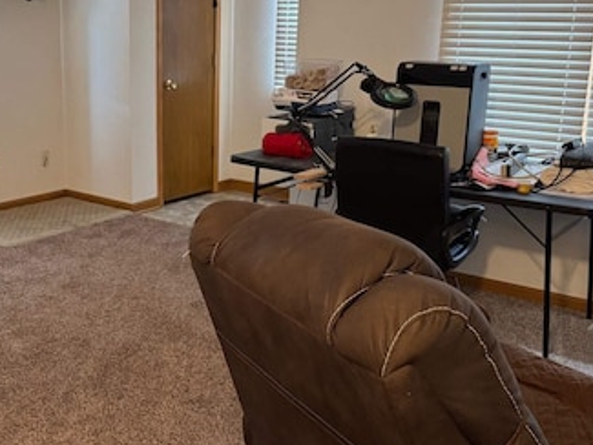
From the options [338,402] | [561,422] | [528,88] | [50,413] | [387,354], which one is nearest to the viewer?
[387,354]

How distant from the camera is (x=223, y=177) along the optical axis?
6.31 m

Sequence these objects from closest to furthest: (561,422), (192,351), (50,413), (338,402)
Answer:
(338,402) < (561,422) < (50,413) < (192,351)

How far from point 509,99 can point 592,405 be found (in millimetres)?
2241

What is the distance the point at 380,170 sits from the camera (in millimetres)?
3091

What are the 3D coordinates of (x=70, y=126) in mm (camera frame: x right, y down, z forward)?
(-1681, -713, 5690)

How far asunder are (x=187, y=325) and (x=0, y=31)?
275 cm

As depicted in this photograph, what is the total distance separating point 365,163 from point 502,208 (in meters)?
1.25

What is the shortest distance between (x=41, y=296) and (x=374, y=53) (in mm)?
2156

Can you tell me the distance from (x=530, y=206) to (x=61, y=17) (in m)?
3.68

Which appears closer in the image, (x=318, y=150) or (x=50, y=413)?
(x=50, y=413)

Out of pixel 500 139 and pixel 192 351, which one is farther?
pixel 500 139

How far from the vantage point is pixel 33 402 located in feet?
9.28

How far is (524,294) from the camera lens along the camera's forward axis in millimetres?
4132

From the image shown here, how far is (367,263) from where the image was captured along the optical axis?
1232 millimetres

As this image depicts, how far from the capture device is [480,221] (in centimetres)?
377

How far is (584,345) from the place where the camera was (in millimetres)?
3614

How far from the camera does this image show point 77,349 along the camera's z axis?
327cm

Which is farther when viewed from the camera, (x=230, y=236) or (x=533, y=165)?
(x=533, y=165)

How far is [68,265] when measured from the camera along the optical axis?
4304mm

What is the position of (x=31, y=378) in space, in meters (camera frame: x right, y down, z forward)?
(-1.04, 0.61, 3.00)

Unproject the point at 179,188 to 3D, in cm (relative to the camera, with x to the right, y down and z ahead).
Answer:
(-89, -26, 591)

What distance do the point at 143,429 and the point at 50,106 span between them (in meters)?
3.49
